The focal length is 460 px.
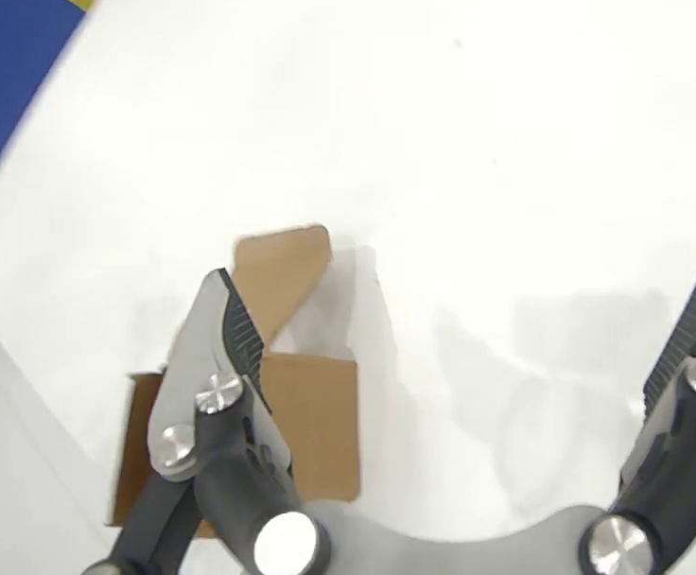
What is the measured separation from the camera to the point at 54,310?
469mm

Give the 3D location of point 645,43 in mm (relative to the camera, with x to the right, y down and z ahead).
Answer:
(186, -153, 242)

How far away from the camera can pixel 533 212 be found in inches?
10.22

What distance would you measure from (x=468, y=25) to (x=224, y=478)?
0.341 meters

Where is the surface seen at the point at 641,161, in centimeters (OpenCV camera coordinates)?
(17.1, -7.2, 23.2)

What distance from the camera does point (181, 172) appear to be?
1.413 feet

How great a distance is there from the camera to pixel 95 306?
1.448 ft

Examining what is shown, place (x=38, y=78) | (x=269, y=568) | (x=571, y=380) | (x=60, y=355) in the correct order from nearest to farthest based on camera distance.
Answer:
1. (x=269, y=568)
2. (x=571, y=380)
3. (x=60, y=355)
4. (x=38, y=78)

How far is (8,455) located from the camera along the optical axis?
1.449 metres

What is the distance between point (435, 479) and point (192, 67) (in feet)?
1.416

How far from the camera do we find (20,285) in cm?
50.9

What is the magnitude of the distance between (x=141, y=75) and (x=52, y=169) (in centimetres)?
14.1

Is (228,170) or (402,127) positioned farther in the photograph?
(228,170)

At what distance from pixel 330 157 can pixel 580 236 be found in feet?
0.634

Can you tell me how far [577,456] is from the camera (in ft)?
0.731

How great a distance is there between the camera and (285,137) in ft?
1.237

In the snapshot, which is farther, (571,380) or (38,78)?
(38,78)

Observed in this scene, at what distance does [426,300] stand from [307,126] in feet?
0.593

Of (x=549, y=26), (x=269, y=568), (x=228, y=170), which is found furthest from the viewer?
(x=228, y=170)

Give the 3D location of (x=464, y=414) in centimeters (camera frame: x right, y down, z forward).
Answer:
(6.8, 7.2, 25.7)

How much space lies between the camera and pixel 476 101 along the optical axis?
296 mm

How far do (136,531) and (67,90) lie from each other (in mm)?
627

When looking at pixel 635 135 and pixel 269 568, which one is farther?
pixel 635 135
